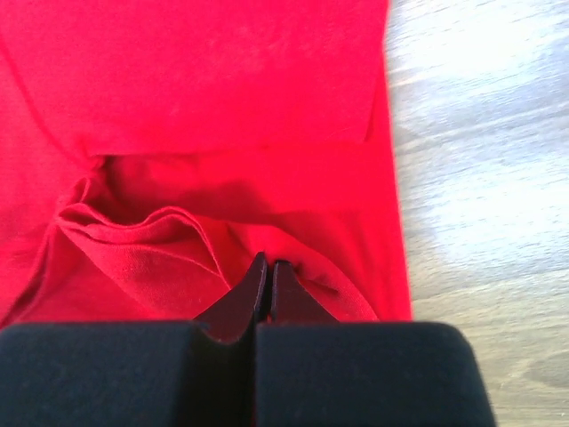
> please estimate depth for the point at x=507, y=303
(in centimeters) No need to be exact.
around 17 cm
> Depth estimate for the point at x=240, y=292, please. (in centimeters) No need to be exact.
around 10 cm
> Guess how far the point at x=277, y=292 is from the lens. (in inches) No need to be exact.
around 4 in
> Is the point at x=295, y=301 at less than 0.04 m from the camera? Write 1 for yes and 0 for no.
0
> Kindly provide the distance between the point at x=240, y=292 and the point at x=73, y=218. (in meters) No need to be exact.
around 0.10 m
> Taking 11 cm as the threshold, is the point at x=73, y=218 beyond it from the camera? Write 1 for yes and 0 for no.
1
